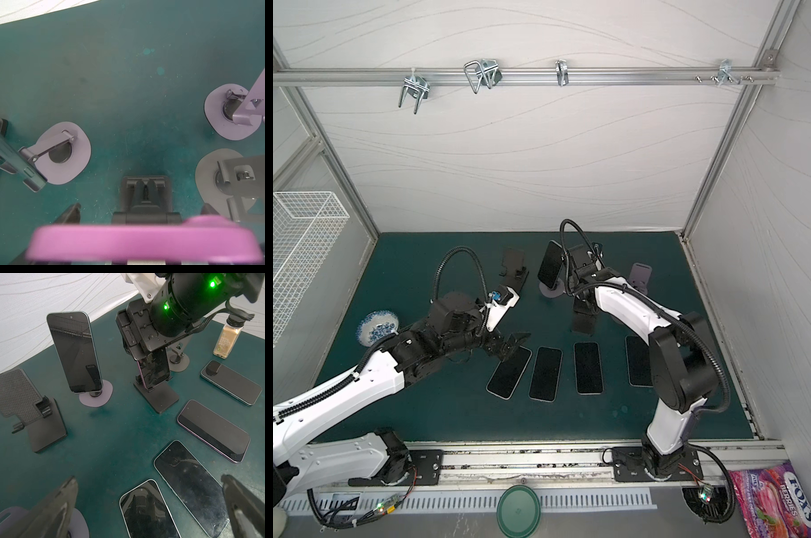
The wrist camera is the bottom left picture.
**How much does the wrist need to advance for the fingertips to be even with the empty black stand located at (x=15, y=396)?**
18.4 centimeters

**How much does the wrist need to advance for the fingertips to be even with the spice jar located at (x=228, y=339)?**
36.2 centimeters

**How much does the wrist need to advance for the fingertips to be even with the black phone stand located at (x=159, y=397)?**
27.1 centimeters

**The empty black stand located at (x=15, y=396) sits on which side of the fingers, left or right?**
left

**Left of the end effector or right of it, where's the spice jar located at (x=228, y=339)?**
right

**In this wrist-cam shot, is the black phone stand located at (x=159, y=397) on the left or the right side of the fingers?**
right

